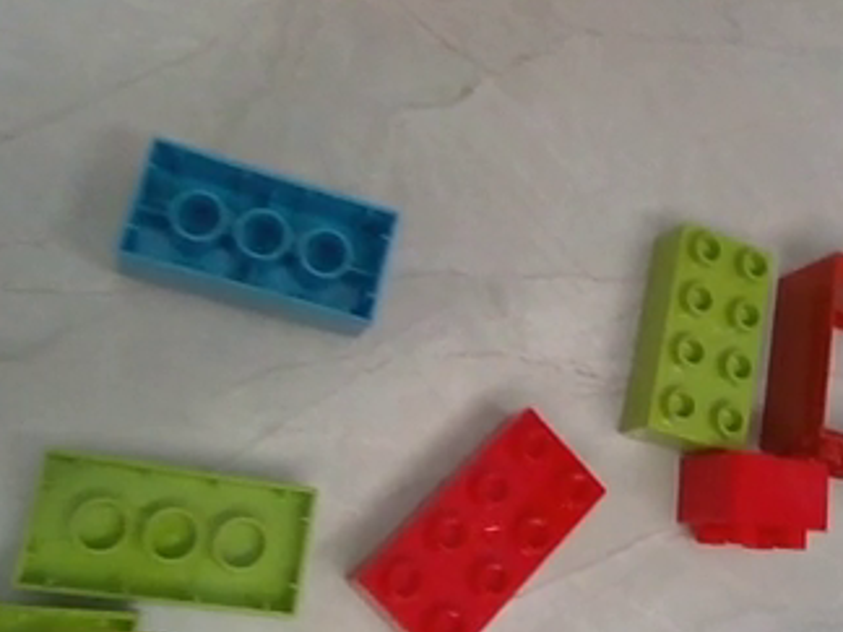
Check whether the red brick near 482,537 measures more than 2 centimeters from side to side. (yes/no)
Yes.

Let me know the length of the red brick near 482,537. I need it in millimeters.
That's around 64 millimeters.

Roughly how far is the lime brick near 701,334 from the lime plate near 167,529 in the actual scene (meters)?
The distance is about 0.15 meters.

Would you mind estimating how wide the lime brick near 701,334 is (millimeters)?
roughly 38 millimeters

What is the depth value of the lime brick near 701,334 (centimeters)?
It's 30 centimeters away.

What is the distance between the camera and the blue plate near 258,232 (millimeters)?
Around 261 millimeters.

